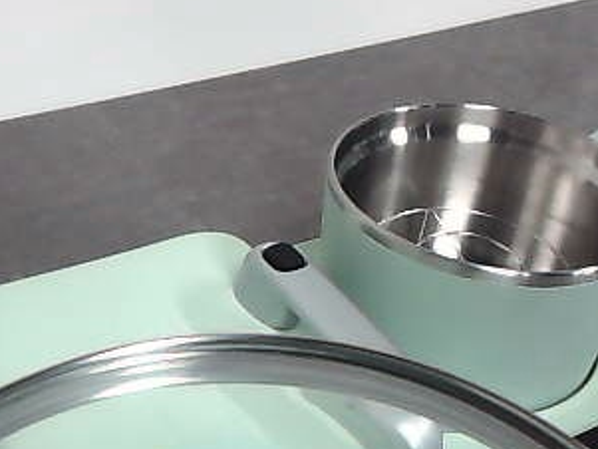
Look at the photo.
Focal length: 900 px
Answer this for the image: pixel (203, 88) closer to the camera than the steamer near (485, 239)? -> no
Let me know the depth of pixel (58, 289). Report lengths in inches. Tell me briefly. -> 18 in from the camera.
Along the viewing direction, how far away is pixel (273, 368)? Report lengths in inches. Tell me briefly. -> 7 in or so.
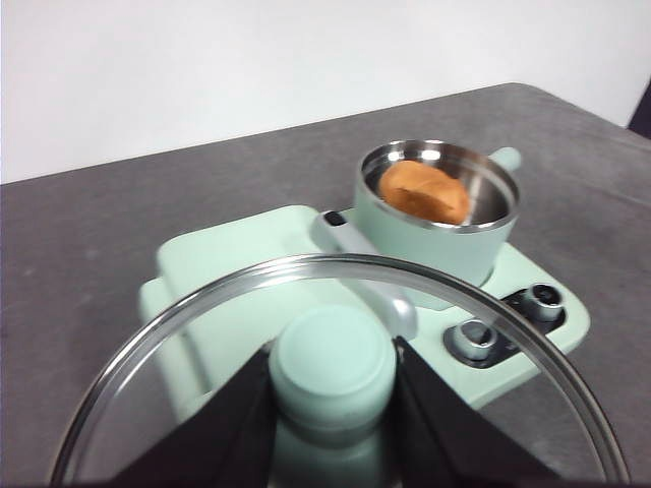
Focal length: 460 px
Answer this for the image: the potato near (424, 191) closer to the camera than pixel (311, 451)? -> no
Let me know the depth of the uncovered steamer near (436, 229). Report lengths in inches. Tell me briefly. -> 15 in from the camera.
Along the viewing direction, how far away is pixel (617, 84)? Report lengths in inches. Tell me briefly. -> 51 in or so.
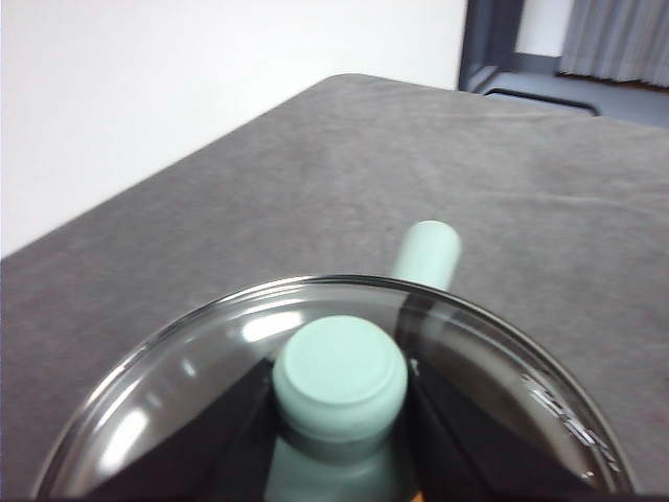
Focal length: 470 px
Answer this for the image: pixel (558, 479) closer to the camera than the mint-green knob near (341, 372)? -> yes
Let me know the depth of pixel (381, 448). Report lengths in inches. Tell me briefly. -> 4 in from the camera.
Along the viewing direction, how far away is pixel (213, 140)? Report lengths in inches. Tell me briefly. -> 24 in or so.
